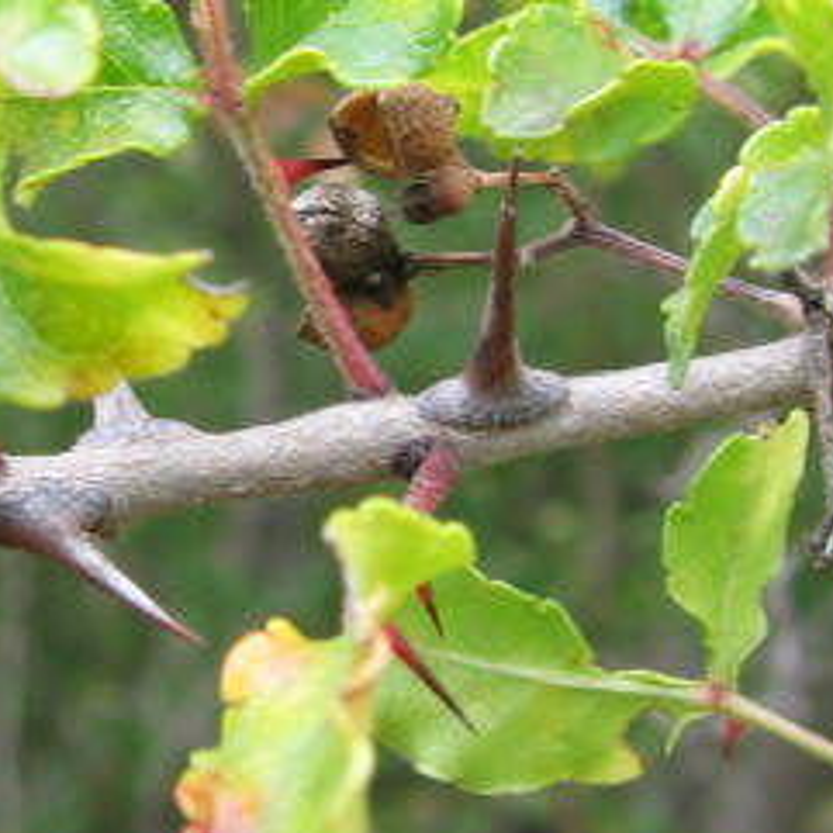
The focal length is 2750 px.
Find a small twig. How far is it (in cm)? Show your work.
Location: (623, 250)
Edge pixels: (416, 254), (796, 302)
Size in pixels = √((796 − 416)² + (302 − 254)²) = 383 px
True size ≈ 1.5 cm
Distance from the camera = focal length × true size ÷ size in pixels = 2750 × 1.5 ÷ 383 = 10.8 cm
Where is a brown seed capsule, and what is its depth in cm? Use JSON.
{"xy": [357, 260], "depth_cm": 10.7}
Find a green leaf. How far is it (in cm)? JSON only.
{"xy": [32, 295], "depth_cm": 8.9}
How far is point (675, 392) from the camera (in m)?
0.100
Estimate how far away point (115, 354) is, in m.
0.090
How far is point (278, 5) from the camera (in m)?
0.101
